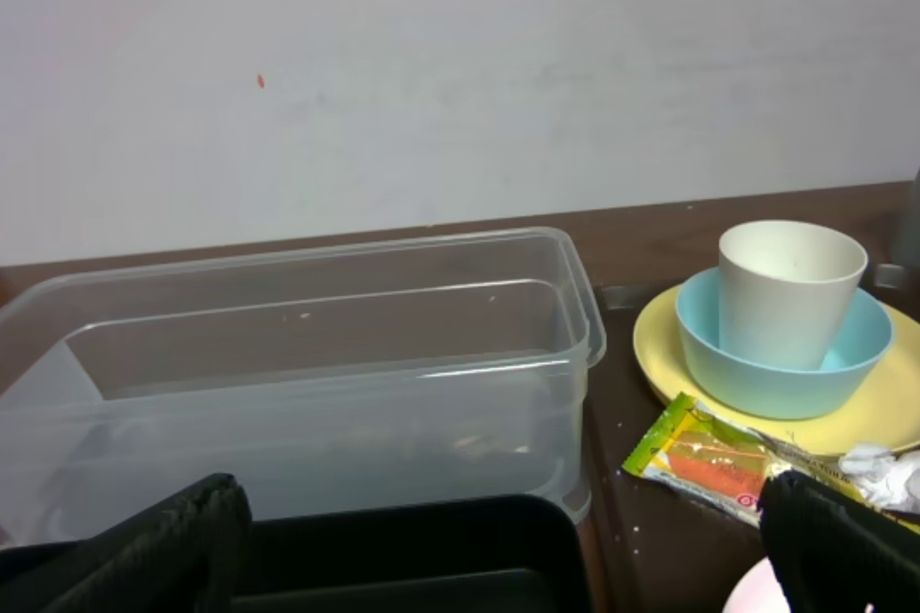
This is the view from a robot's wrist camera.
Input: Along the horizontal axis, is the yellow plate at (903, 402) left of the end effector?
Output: no
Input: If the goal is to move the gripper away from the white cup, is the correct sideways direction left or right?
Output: left
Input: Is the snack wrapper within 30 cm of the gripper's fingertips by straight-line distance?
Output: yes
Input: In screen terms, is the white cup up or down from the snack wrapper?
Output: up
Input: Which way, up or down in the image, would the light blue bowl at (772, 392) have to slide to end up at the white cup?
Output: up
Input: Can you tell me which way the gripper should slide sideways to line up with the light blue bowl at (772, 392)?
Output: right
